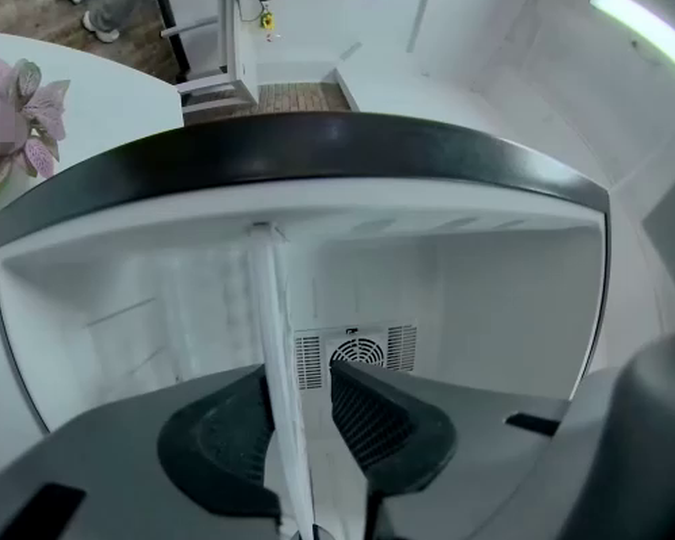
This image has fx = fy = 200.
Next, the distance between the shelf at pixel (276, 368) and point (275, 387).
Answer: Approx. 8 mm
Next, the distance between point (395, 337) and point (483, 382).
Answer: Approx. 131 mm
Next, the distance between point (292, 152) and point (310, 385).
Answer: Approx. 305 mm
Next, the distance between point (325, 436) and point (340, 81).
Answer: Approx. 2133 mm
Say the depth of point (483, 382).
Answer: Approx. 214 mm
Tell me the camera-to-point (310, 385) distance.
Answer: Approx. 275 mm
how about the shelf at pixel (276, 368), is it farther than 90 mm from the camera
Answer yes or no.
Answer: No
